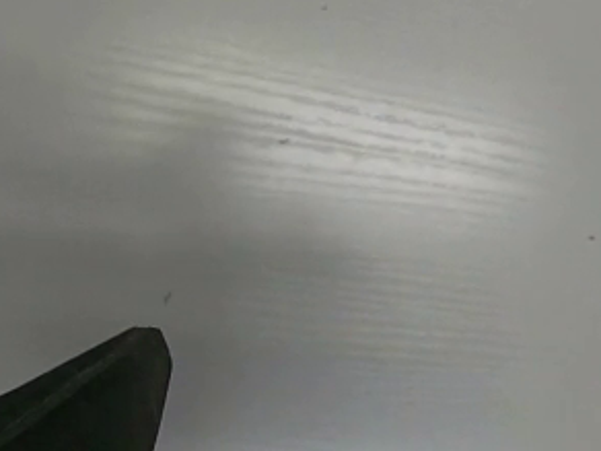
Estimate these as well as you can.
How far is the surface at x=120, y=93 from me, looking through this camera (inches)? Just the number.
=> 11.0
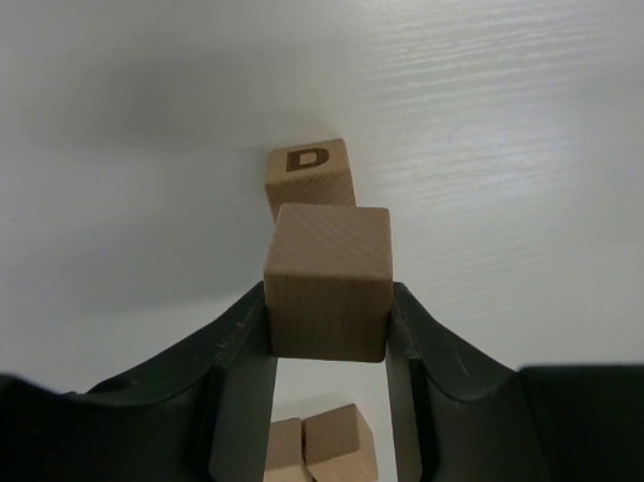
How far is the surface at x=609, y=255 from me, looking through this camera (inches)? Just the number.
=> 8.7
